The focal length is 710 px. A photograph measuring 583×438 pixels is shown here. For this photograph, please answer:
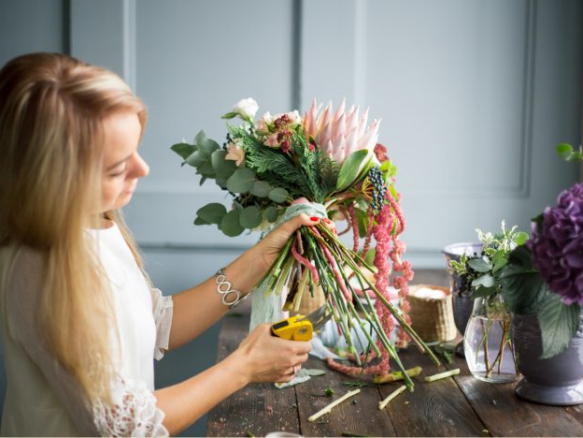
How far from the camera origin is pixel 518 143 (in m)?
2.46

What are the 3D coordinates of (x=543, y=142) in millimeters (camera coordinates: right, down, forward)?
(869, -263, 2447)

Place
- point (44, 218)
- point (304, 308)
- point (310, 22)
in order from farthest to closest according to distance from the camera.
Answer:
point (310, 22) → point (304, 308) → point (44, 218)

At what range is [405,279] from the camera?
144 cm

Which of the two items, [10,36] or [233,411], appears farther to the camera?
[10,36]

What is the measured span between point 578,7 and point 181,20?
133 cm

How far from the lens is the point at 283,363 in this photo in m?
1.22

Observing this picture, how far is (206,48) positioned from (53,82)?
4.82ft

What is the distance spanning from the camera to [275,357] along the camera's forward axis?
1.22 m

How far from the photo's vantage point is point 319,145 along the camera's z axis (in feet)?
4.43

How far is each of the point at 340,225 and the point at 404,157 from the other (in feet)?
1.05

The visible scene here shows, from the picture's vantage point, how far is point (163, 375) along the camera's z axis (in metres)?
2.51

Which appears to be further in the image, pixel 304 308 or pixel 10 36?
pixel 10 36

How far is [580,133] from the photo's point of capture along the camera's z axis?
2419mm

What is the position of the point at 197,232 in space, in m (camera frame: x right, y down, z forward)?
(-0.33, 0.05, 2.47)

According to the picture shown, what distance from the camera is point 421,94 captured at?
2432 mm

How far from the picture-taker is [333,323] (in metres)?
1.70

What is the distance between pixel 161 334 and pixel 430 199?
1318 millimetres

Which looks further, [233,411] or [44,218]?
[233,411]

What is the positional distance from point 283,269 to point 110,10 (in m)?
1.40

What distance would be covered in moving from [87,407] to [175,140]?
1.54 m

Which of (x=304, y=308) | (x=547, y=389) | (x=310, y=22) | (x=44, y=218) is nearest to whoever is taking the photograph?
(x=44, y=218)

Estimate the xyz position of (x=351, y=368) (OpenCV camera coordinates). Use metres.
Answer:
(0.12, 0.31, 1.47)
